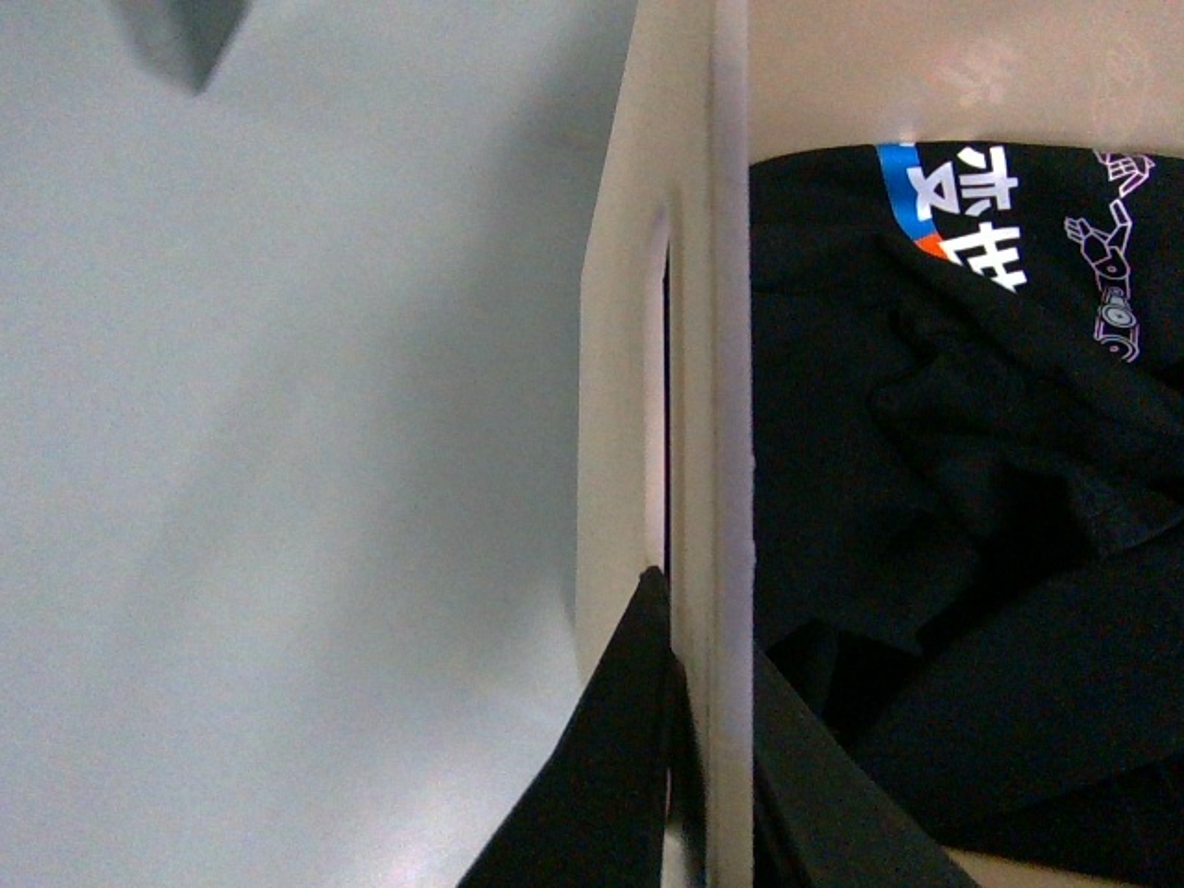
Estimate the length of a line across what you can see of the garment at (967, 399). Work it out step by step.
Physical size ≈ 21.8 cm
Endpoints: (967, 145), (967, 835)
Size in pixels = 835 - 145 = 690 px
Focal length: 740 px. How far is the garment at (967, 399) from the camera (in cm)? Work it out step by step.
Distance = focal length * physical size / size in pixels = 740 * 21.8 / 690 = 23.4 cm
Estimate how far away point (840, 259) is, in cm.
24.7
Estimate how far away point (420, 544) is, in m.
0.276
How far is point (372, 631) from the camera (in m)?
0.274
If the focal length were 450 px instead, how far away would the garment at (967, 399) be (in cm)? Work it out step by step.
Distance = focal length * physical size / size in pixels = 450 * 21.8 / 690 = 14.2 cm
